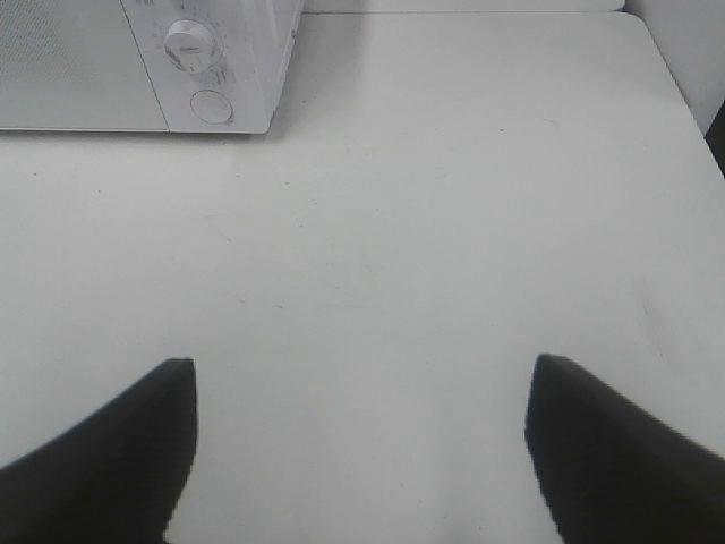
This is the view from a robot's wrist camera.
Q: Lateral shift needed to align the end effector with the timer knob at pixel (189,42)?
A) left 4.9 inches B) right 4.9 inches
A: A
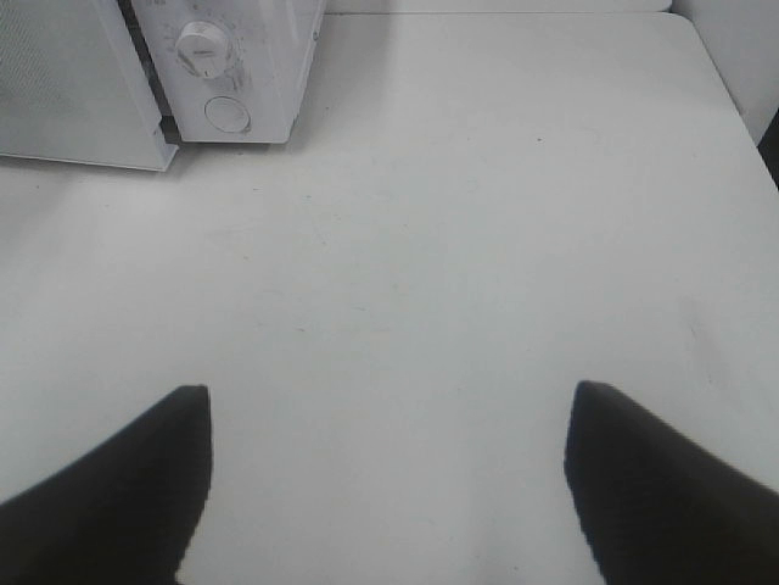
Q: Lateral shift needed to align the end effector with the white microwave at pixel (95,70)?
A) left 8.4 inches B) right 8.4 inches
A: A
